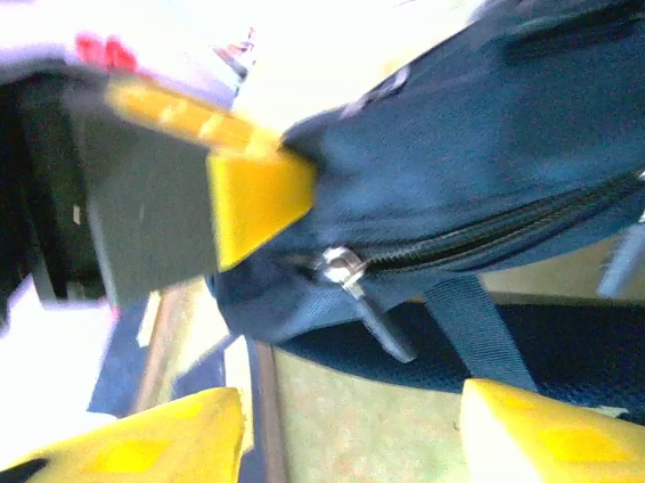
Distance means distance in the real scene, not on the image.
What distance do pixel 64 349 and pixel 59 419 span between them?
3.87 inches

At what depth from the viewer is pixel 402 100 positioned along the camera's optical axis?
106 millimetres

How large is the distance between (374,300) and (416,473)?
179 mm

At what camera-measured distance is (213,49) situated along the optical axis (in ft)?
2.341

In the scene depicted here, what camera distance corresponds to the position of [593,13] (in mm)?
88

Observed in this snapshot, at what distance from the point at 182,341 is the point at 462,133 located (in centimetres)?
44.5

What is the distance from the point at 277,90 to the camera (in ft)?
1.963

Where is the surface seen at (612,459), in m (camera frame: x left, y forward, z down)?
(-0.041, 0.061, 0.031)

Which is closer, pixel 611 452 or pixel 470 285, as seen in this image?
pixel 611 452

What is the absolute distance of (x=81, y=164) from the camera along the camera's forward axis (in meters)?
0.113

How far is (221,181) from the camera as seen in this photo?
117 mm

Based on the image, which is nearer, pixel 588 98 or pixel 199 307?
pixel 588 98

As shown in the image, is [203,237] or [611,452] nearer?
[611,452]

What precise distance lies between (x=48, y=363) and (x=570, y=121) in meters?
0.698

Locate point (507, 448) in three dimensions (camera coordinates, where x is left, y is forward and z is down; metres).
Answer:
(-0.029, 0.067, 0.032)

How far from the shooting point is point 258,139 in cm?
13.8

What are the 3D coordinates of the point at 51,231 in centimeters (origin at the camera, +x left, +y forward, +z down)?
(7.5, 12.6, -0.3)

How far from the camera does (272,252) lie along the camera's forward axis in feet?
0.522

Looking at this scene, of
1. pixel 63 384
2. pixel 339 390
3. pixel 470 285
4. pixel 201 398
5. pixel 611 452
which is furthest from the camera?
pixel 63 384

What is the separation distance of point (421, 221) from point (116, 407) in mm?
478

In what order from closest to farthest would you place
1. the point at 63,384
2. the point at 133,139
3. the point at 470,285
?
the point at 133,139, the point at 470,285, the point at 63,384

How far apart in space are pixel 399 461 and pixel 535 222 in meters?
0.215

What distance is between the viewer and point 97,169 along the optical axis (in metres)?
0.113
